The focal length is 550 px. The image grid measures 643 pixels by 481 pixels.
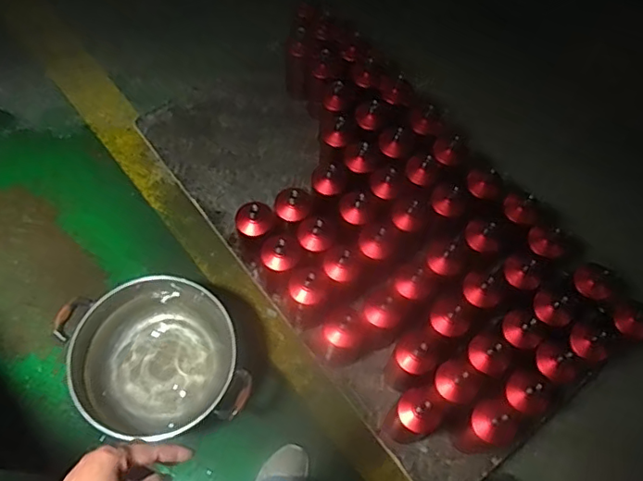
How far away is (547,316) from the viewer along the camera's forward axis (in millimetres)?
1115

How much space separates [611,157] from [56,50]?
1.538 metres

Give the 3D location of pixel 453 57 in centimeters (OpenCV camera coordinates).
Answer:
(38.7, -53.6, 162.5)

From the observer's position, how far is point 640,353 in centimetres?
121.7

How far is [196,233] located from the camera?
1.453 metres

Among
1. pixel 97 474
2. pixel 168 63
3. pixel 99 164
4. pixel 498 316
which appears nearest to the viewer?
pixel 97 474

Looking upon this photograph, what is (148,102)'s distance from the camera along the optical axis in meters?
1.712

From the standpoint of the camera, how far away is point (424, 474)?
3.675 feet

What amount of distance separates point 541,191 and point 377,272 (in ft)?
2.097

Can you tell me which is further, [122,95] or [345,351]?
[122,95]

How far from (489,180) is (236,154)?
0.637 m

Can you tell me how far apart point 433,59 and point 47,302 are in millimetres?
1261

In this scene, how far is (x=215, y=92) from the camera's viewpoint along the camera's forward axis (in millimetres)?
1519

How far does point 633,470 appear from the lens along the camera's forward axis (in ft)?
3.908

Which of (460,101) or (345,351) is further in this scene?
(460,101)

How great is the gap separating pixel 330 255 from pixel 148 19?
3.336 feet

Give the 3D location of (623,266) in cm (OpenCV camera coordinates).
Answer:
(77.6, 6.8, 142.6)

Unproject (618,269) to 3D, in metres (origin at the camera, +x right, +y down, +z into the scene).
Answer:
(0.767, 0.075, 1.432)

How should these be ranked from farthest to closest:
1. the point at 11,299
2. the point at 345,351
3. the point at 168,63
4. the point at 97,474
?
the point at 168,63
the point at 11,299
the point at 345,351
the point at 97,474

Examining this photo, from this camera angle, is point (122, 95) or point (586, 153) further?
point (122, 95)

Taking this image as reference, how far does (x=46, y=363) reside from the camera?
1293 millimetres

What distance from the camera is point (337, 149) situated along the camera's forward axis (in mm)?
1283

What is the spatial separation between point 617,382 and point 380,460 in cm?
56.1
